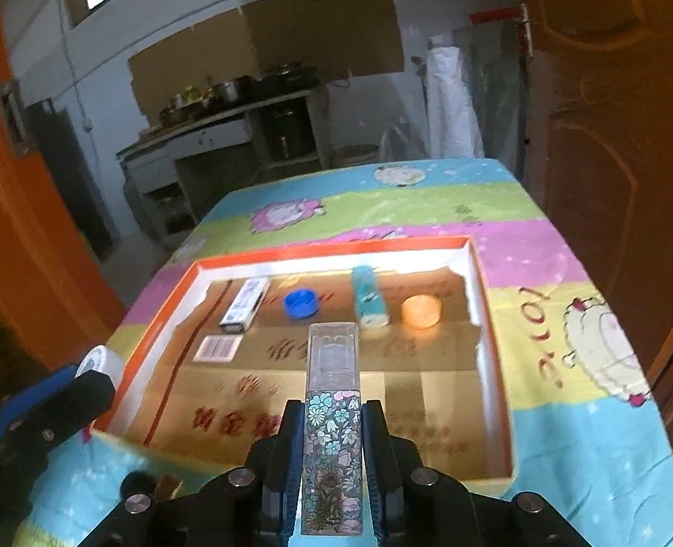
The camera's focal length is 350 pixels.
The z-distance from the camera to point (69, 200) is 213.2 cm.
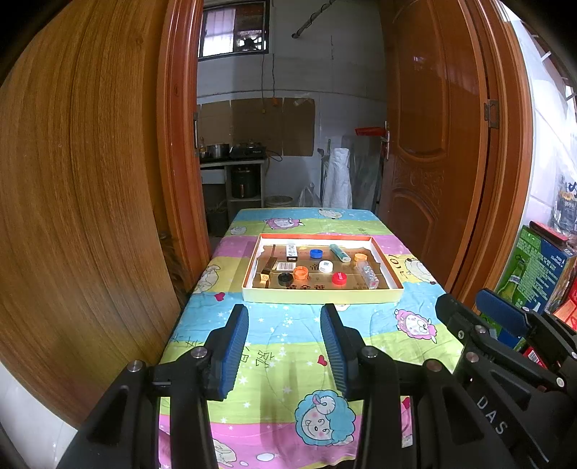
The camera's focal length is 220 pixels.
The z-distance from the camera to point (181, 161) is 36.6 cm.
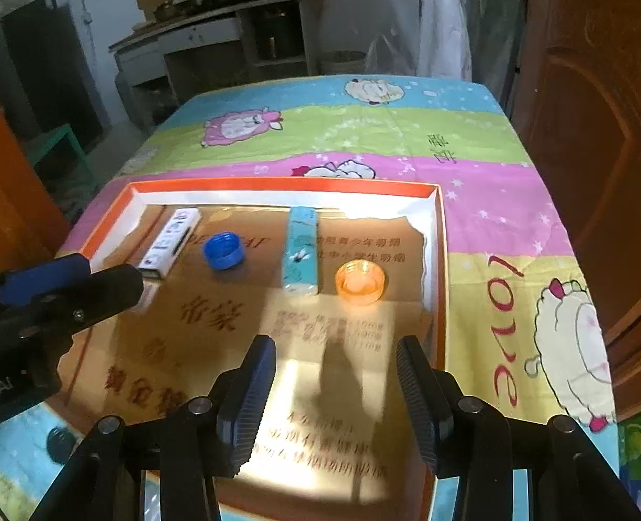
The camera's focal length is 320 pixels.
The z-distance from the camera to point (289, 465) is 15.1 cm.
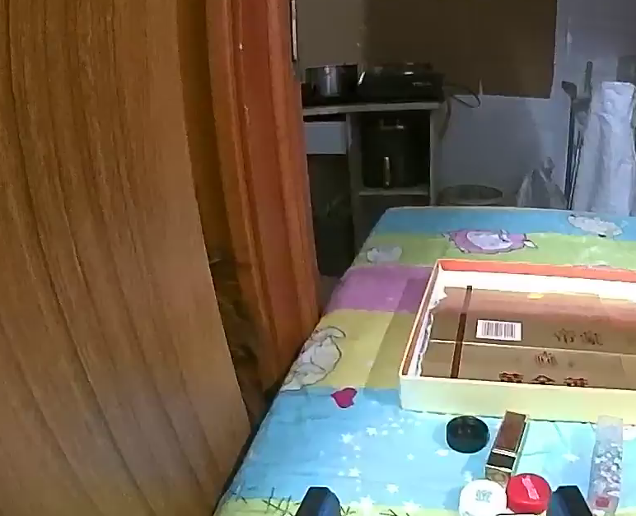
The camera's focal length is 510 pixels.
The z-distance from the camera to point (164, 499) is 27.2 cm.
